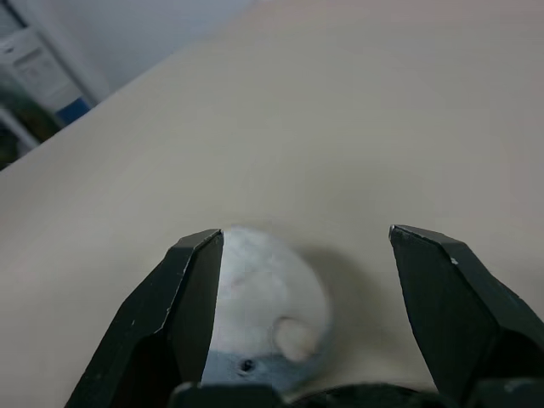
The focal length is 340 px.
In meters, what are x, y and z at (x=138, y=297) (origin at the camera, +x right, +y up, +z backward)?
(-0.026, -0.019, -0.067)

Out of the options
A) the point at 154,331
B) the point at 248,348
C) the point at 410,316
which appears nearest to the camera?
the point at 154,331

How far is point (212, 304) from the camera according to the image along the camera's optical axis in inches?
3.52

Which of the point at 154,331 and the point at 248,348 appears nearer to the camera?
the point at 154,331

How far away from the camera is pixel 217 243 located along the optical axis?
0.097 m

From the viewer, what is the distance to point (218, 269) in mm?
98

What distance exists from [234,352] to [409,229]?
9.2 cm

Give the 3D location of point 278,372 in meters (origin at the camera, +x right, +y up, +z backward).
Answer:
(0.004, -0.070, -0.138)

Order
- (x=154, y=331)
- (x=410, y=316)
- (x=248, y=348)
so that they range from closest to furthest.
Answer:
(x=154, y=331)
(x=410, y=316)
(x=248, y=348)

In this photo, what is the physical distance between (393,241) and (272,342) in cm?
6.8

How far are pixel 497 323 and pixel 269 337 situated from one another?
0.318 feet

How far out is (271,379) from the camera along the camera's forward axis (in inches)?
5.44

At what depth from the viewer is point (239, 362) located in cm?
14.1

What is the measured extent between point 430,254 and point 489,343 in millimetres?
23

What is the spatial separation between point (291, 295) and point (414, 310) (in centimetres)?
6.9

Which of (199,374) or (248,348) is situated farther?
(248,348)

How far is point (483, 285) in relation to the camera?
0.219 feet

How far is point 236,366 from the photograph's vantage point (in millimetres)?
141

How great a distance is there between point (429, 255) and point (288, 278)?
0.084m

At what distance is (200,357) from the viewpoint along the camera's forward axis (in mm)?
76

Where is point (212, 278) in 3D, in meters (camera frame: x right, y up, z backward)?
(-0.015, -0.020, -0.089)

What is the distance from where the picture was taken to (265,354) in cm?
13.9
